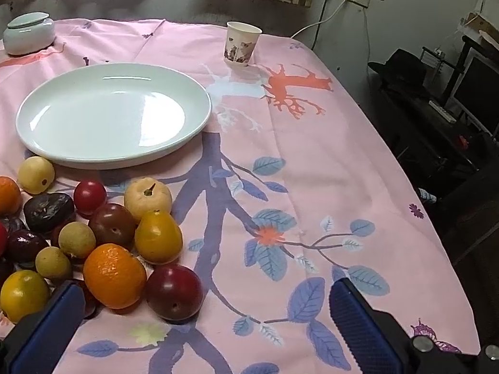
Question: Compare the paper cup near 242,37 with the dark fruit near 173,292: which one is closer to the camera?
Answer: the dark fruit

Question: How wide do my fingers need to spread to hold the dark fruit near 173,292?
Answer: 4.1 cm

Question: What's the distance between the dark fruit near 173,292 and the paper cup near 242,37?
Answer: 50.9 cm

